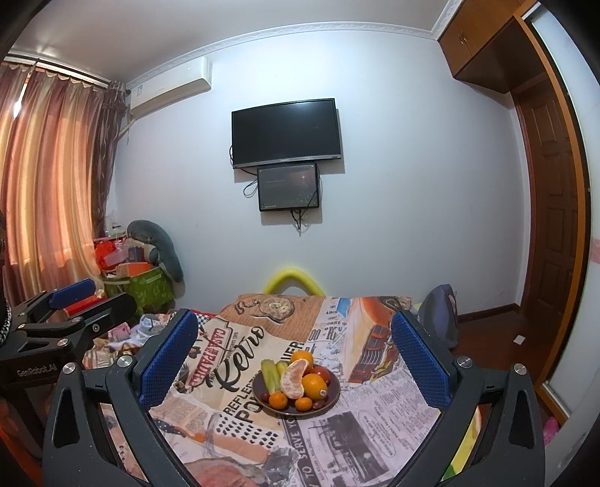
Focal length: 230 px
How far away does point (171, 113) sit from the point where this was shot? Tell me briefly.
1.54 m.
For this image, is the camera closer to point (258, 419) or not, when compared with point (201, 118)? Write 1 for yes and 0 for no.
1
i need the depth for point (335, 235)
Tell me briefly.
1.53 m from the camera.
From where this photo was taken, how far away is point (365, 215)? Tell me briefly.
That's 1.47 m.
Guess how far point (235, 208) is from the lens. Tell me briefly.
1.59 m or so.
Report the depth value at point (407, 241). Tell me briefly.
1.46 m or so.
